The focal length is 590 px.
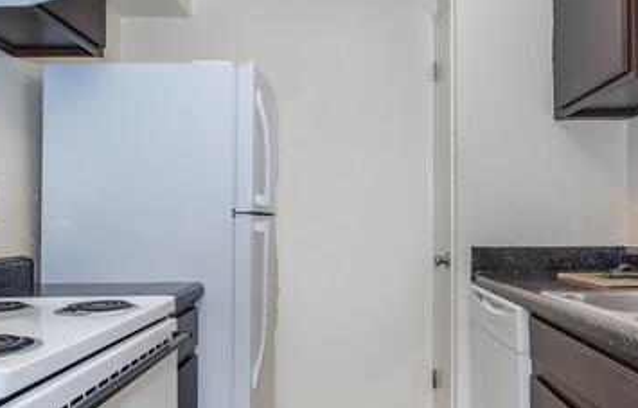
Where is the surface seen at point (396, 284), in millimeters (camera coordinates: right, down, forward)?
(374, 393, 2825)

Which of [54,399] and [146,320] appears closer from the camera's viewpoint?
[54,399]

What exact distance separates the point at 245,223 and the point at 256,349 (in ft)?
1.47

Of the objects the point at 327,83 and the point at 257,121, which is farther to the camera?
the point at 327,83

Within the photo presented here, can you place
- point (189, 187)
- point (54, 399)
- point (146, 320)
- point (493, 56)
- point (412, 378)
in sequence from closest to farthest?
point (54, 399)
point (146, 320)
point (189, 187)
point (493, 56)
point (412, 378)

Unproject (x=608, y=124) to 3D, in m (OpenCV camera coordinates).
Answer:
(1.15, -0.31, 2.35)

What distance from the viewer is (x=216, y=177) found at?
199cm

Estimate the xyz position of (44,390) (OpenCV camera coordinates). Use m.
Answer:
(-0.39, 0.26, 0.82)

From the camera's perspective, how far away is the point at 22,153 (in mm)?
2072

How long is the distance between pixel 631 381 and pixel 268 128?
5.02 feet

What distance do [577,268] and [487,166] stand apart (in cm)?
54

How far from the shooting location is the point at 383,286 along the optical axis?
2.83 m

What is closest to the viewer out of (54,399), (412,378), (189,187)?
(54,399)

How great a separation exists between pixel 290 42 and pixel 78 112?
1213 mm

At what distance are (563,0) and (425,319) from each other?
1.48 meters

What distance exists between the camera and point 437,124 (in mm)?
2750

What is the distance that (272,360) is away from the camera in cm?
239

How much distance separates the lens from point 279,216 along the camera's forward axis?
2.87m

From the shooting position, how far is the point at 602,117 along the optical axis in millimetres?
2324

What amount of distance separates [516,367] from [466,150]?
0.95m

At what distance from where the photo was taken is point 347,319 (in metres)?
2.82

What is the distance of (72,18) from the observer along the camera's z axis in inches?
68.4

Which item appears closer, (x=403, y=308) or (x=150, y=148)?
(x=150, y=148)
